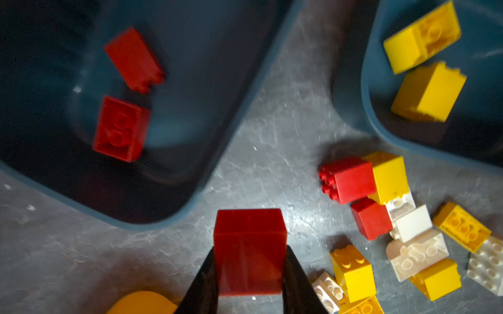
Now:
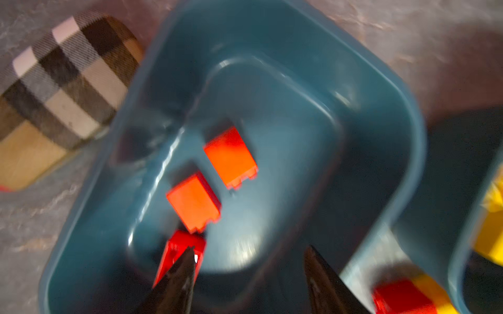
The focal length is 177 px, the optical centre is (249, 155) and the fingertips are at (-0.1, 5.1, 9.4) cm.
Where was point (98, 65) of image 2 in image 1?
out of view
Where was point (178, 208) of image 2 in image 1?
[118, 64]
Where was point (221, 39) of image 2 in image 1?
out of view
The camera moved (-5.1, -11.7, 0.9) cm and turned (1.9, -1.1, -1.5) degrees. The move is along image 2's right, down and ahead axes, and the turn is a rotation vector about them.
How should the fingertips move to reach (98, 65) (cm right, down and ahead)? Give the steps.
Same point in image 1: out of view, so can't triangulate
Estimated depth ≈ 11.5 cm
Right of the camera ≈ -9.9 cm
Down from the camera ≈ -5.5 cm
From the fingertips = (right, down, depth) - fingertips = (-9.9, -5.5, 11.5) - (-0.1, 5.1, 9.4) = (-9.8, -10.6, 2.1) cm
Between the fingers? no
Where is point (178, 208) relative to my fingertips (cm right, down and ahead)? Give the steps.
Same point in image 1: (118, 64)
Lens distortion: small
With the camera's turn undone = (118, 64) rotated by (-1.9, 1.1, 1.5) degrees = (128, 69)
Disparity in y = 69 - 208 = -139 px
Pixels from centre = 69 - 155 = -86 px
Depth = (focal length * move down - pixels from centre * move ahead) / disparity = (177 * (-11.7) - (-86) * 0.9) / (-139) = (-2070.9 - (-77.4)) / (-139) = -1993.5 / (-139) = 14.3 cm
Right of the camera ≈ -5.8 cm
Down from the camera ≈ 4.0 cm
From the fingertips = (right, down, depth) - fingertips = (-5.8, 4.0, 14.3) - (-0.1, 5.1, 9.4) = (-5.7, -1.1, 4.9) cm
Between the fingers? no
